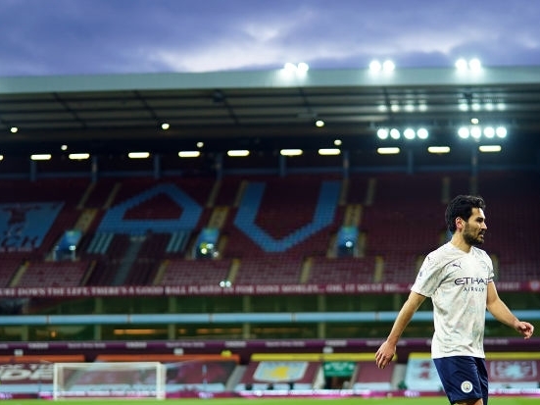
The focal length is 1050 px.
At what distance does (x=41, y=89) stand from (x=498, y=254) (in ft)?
88.3

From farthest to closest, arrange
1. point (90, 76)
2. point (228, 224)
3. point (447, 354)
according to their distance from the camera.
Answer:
point (228, 224)
point (90, 76)
point (447, 354)

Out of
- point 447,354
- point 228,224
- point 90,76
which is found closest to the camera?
point 447,354

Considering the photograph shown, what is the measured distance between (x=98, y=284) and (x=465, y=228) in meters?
56.4

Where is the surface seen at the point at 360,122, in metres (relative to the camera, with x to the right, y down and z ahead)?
(5.15, -4.60, 60.15)

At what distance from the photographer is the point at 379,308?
6036cm

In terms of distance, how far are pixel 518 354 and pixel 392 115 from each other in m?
15.0

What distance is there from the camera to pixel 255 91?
54374mm

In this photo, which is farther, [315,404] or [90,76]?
[90,76]

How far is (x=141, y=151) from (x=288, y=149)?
9.42 metres

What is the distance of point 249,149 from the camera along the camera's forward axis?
67744 millimetres

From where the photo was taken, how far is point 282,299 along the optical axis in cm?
6135

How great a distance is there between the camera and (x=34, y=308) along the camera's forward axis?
6382 cm

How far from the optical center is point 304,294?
6066cm

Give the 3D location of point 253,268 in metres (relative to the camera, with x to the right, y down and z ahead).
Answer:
(-0.97, 3.84, 61.74)

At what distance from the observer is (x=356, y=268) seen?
6077cm

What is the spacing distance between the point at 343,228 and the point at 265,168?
28.5 feet

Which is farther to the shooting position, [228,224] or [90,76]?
[228,224]

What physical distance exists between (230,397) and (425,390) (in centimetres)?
994

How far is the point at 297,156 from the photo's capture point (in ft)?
229

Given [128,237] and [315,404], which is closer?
[315,404]

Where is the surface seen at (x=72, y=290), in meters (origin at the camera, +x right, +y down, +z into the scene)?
(-11.39, 5.11, 61.82)

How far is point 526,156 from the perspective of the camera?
66.7 m
